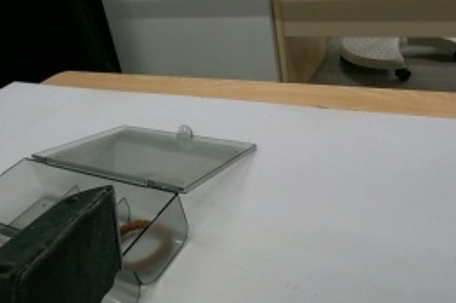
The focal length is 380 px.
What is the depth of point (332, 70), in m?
1.889
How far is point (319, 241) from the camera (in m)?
0.279
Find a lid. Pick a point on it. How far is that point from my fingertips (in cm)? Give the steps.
Where the fingertips would meet: pixel (285, 196), depth ≈ 11.2 cm
Lid: pixel (149, 158), depth ≈ 39.7 cm
Forward = object depth - fingertip depth = 39.7 - 11.2 = 28.5 cm
Right of the fingertips ≈ -12.0 cm
Down from the fingertips ≈ -2.3 cm
Distance = sqrt(forward^2 + right^2 + down^2) = sqrt(28.5^2 + (-12.0)^2 + (-2.3)^2) = 31.0 cm
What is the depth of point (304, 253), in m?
0.272
